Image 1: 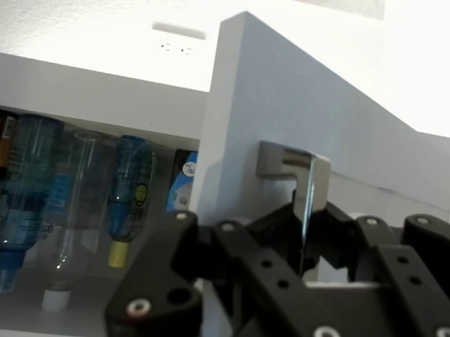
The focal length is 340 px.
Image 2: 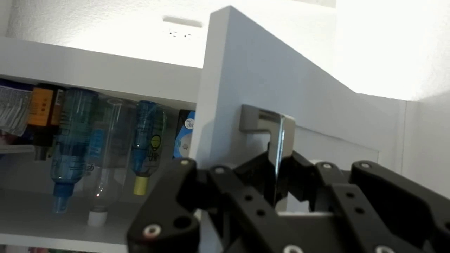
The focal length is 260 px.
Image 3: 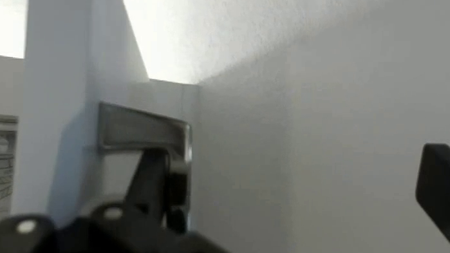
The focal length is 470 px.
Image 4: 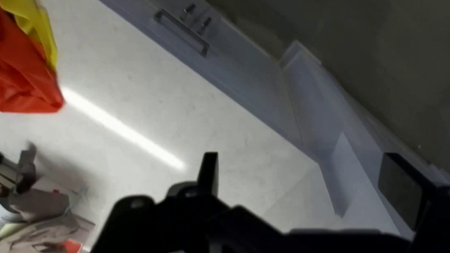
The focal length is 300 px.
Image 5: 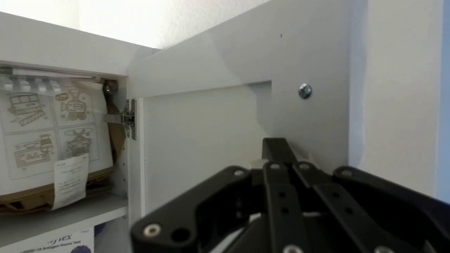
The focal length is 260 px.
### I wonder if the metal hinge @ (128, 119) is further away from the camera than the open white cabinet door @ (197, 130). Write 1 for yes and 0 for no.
1

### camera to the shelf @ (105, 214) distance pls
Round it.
17 inches

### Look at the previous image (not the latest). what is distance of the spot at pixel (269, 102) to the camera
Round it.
33 inches

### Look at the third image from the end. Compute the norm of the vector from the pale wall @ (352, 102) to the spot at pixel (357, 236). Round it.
4 inches

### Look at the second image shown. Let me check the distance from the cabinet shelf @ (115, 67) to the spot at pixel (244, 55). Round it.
12 inches

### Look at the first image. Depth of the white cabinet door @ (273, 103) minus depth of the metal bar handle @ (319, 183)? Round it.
1 inch

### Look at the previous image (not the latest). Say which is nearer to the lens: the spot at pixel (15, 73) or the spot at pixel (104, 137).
the spot at pixel (15, 73)

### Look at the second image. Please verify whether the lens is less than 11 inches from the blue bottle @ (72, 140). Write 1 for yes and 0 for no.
0

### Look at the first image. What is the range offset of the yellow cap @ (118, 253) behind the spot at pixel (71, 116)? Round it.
4 inches

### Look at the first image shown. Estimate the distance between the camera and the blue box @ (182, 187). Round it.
15 inches

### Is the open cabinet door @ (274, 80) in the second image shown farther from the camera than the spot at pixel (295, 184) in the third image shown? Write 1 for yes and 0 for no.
0

